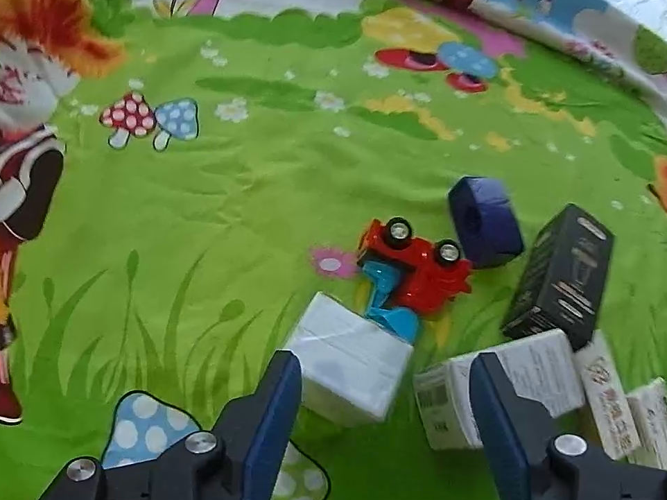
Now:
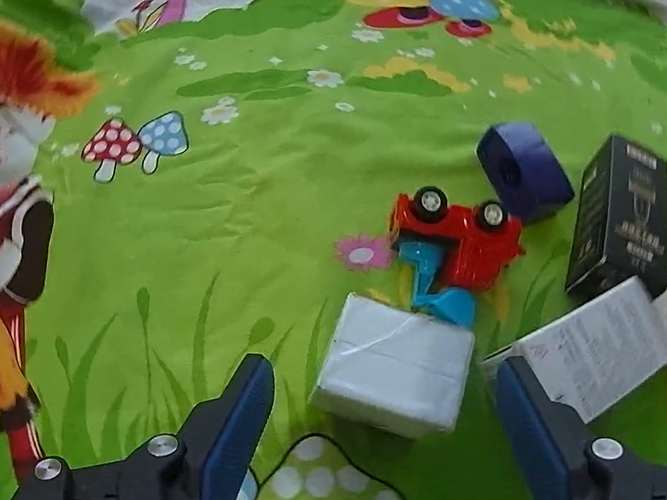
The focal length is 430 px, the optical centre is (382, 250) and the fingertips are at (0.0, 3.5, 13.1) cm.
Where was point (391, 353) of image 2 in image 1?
[343, 348]
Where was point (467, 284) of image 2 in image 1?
[415, 307]
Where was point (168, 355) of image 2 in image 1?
[147, 316]
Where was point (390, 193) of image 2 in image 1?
[365, 216]
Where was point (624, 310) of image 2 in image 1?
[545, 354]
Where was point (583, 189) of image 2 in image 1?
[534, 247]
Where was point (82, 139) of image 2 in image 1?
[103, 103]
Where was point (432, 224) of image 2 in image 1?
[396, 250]
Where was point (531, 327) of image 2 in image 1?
[463, 355]
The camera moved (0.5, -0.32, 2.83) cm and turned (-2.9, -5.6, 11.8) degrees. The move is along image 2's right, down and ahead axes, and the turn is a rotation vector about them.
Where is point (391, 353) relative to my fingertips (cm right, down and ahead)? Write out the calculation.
Same point in image 1: (343, 348)
Lens distortion: small
Corrected for the turn = (343, 348) rotated by (2.9, 5.6, -11.8) degrees = (403, 327)
Shift in y = 327 - 353 = -26 px
Pixels from centre = 327 - 250 = 77 px
Depth = (focal length × move down - pixels from centre × move ahead) / shift = (430 × (-0.32) - 77 × 2.83) / (-26) = (-137.6 - 217.91) / (-26) = -355.51 / (-26) = 13.7 cm
Right of the camera = (x - centre x) × depth / focal length = (391 - 382) × 13.7 / 430 = 0.3 cm
Down from the camera = (y - centre y) × depth / focal length = (353 - 250) × 13.7 / 430 = 3.3 cm
From the fingertips = (right, down, depth) - fingertips = (0.3, 3.3, 13.7) - (0.0, 3.5, 13.1) = (0.3, -0.2, 0.6) cm
Is that point where the fingertips would close? maybe
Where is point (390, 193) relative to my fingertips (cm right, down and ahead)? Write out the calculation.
Same point in image 1: (365, 216)
Lens distortion: small
Corrected for the turn = (365, 216) rotated by (2.9, 5.6, -11.8) degrees = (398, 194)
Shift in x = 398 - 390 = 8 px, too small to triangulate
Depth by eye ≈ 20.4 cm
Right of the camera = (x - centre x) × depth / focal length = (390 - 382) × 20.4 / 430 = 0.4 cm
Down from the camera = (y - centre y) × depth / focal length = (193 - 250) × 20.4 / 430 = -2.7 cm
From the fingertips = (right, down, depth) - fingertips = (0.4, -2.7, 20.4) - (0.0, 3.5, 13.1) = (0.4, -6.2, 7.3) cm
Is that point where the fingertips would close? no
